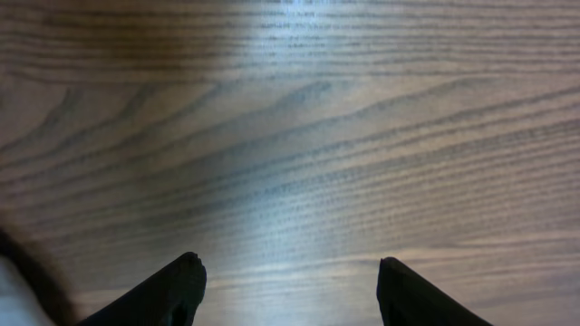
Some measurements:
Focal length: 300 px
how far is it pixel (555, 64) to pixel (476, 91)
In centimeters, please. 4.9 centimeters
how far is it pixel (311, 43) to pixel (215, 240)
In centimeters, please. 12.4 centimeters
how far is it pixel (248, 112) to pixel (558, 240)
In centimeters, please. 27.3 centimeters
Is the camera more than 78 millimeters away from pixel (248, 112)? yep
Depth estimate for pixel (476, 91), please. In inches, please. 6.5 inches
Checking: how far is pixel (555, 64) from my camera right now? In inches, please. 6.6 inches
